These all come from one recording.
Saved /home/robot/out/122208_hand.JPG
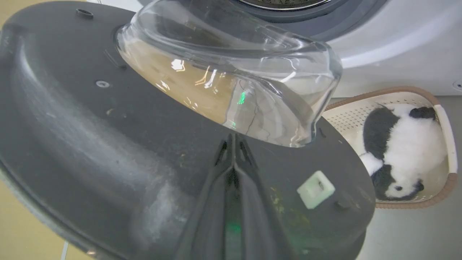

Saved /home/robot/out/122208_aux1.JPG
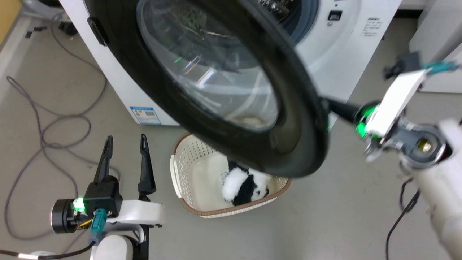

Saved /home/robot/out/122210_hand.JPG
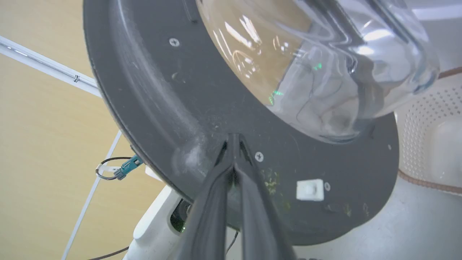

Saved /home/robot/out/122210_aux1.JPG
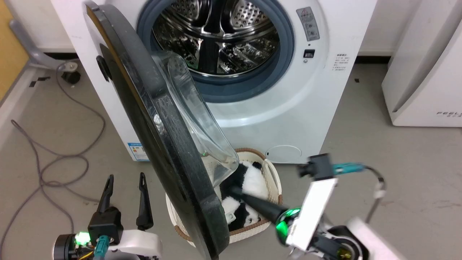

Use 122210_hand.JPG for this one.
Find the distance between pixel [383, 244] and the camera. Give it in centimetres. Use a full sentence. Judging by eye, pixel [383, 244] is 41.8 cm from the camera.
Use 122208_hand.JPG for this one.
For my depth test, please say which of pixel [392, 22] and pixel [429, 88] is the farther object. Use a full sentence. In terms of distance to the camera, between pixel [392, 22] and pixel [429, 88] the larger belongs to pixel [429, 88].
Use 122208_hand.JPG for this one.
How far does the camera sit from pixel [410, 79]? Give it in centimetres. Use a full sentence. Along the camera's viewing axis, pixel [410, 79] is 34.6 cm out.
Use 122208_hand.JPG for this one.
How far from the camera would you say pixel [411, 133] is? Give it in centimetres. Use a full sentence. The camera's distance to pixel [411, 133] comes out to 32.8 cm.
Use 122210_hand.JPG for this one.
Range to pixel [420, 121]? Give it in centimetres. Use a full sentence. The distance from the camera to pixel [420, 121] is 42.7 cm.
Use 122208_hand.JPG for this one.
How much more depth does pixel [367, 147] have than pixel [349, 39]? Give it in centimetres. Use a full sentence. Measured from the camera, pixel [367, 147] sits behind pixel [349, 39] by 8.6 cm.
